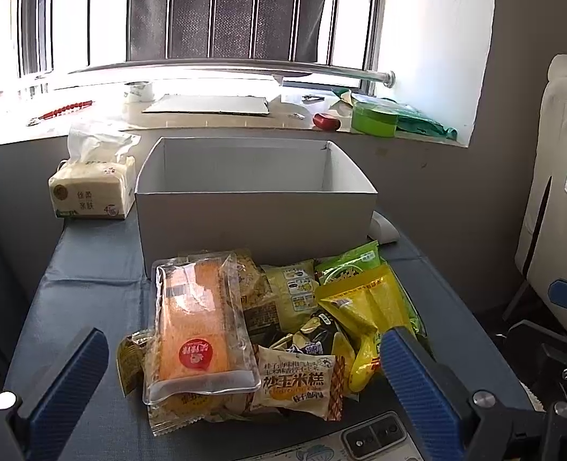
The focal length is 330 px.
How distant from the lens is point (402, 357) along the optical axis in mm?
95

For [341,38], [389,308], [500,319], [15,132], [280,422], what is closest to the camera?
[280,422]

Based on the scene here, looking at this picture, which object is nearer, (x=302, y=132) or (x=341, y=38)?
(x=302, y=132)

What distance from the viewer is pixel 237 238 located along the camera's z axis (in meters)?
0.373

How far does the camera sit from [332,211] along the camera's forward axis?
15.24 inches

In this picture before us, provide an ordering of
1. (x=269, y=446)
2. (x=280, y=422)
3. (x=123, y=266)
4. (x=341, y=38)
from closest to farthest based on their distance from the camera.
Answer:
(x=269, y=446) < (x=280, y=422) < (x=123, y=266) < (x=341, y=38)

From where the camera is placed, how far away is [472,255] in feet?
3.122

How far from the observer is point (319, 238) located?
40.4cm

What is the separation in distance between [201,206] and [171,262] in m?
0.069

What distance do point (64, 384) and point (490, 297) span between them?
4.690 ft

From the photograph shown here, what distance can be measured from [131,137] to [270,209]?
315mm

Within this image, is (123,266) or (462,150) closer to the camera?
(123,266)

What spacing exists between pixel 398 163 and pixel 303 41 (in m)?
0.530

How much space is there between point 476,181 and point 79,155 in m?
0.930

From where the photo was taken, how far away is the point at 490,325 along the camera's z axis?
1.135 m

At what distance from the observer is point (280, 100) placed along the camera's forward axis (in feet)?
2.759

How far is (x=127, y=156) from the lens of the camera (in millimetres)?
516

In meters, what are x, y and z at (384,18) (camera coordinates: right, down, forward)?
(0.386, -0.758, 0.976)

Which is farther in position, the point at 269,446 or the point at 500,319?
the point at 500,319

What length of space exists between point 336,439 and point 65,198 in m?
0.501

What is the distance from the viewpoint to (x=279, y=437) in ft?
0.793

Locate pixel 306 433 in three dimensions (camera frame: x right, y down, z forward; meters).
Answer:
(0.024, 0.176, 0.248)

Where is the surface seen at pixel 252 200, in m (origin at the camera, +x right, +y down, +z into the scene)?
(-0.033, -0.032, 0.354)
